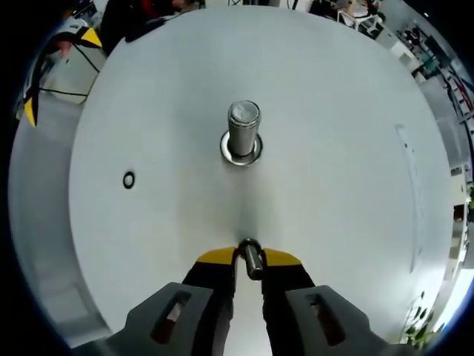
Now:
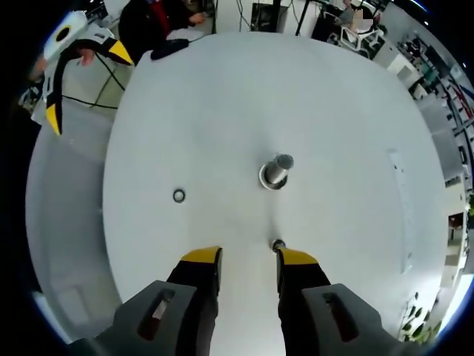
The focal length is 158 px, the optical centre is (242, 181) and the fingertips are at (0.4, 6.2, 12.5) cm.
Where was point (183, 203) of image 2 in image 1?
[133, 188]
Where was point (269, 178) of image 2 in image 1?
[234, 149]
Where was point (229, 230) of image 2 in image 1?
[191, 220]
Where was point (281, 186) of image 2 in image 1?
[254, 160]
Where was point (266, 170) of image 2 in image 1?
[228, 139]
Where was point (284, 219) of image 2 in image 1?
[262, 205]
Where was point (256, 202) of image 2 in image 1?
[221, 183]
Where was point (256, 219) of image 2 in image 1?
[223, 206]
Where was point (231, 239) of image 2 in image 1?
[195, 232]
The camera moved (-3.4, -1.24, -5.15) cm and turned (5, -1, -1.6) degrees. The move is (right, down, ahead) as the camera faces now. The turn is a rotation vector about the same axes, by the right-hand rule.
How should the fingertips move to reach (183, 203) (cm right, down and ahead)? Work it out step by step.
Match in image 1: (133, 188)
Lens distortion: too large to triangulate
Depth ~ 19.4 cm
Right of the camera ~ -7.7 cm
Down from the camera ~ 2.8 cm
From the fingertips = (right, down, depth) - fingertips = (-7.7, 2.8, 19.4) - (0.4, 6.2, 12.5) = (-8.1, -3.4, 6.9) cm
Between the fingers? no
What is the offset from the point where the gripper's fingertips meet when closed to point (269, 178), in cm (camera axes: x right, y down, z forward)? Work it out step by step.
Match in image 1: (234, 149)
Lens distortion: small
Corrected for the turn = (234, 149) rotated by (-5, 1, 1.6) degrees = (238, 163)
Disparity in x = 238 - 269 = -31 px
Pixels from centre = 238 - 242 = -4 px
Depth = (focal length * move right - pixels from centre * move ahead) / disparity = (158 * (-3.4) - (-4) * (-5.15)) / (-31) = (-537.2 - 20.6) / (-31) = -557.8 / (-31) = 18.0 cm
Right of the camera = (x - centre x) * depth / focal length = (269 - 242) * 18.0 / 158 = 3.1 cm
Down from the camera = (y - centre y) * depth / focal length = (178 - 181) * 18.0 / 158 = -0.3 cm
From the fingertips = (right, down, depth) - fingertips = (3.1, -0.3, 18.0) - (0.4, 6.2, 12.5) = (2.7, -6.5, 5.5) cm
Between the fingers? no
